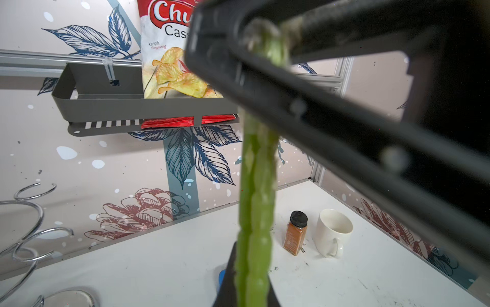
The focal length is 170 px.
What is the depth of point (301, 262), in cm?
45.3
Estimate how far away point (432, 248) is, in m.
0.519
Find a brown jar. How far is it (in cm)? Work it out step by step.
Pixel: (298, 220)
Endpoints: (291, 253), (300, 211)
Size in the image = sqrt((300 - 291)^2 + (253 - 211)^2) = 43 px
Actual size: about 11.4 cm
Depth = focal length * actual size / size in the image = 170 * 11.4 / 43 = 45.1 cm
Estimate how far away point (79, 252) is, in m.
0.448
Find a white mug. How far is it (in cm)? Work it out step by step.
Pixel: (332, 236)
Endpoints: (323, 255), (339, 212)
Size in the image = sqrt((339 - 323)^2 + (255 - 212)^2) = 46 px
Actual size: about 11.8 cm
Depth = focal length * actual size / size in the image = 170 * 11.8 / 46 = 43.6 cm
